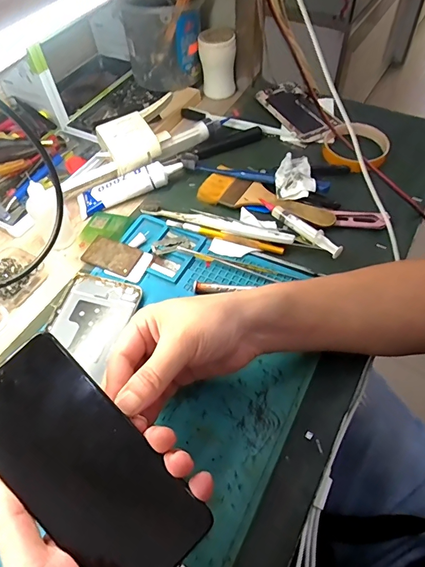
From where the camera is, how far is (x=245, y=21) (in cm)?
53.5

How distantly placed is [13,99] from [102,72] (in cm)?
17.1

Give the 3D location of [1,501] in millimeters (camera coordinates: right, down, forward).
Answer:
(-120, 124, 224)

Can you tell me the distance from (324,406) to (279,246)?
0.559 ft

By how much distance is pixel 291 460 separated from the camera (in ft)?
1.007

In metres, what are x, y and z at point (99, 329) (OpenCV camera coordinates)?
(-0.109, 0.044, 0.380)

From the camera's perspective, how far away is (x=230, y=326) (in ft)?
0.925

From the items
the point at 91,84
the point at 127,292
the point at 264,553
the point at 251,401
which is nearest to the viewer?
the point at 264,553

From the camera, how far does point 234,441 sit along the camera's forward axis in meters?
0.316

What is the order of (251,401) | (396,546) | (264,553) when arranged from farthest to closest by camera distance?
(396,546) > (251,401) > (264,553)

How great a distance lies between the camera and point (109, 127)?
0.484 m

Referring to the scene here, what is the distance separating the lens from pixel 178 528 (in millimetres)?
233

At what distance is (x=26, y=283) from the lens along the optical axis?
0.421 metres

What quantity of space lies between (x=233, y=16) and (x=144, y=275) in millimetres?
409

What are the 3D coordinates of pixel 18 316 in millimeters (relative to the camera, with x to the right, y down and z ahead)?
(-199, 33, 403)

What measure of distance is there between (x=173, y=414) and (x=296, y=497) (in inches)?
4.44

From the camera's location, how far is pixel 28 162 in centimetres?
52.2

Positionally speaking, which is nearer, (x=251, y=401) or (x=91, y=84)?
(x=251, y=401)

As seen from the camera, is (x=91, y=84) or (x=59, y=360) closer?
(x=59, y=360)

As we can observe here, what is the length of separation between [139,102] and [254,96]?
17.9cm

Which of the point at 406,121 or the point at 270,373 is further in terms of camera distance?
the point at 406,121

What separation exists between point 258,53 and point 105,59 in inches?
11.47

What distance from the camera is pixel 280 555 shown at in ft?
0.895
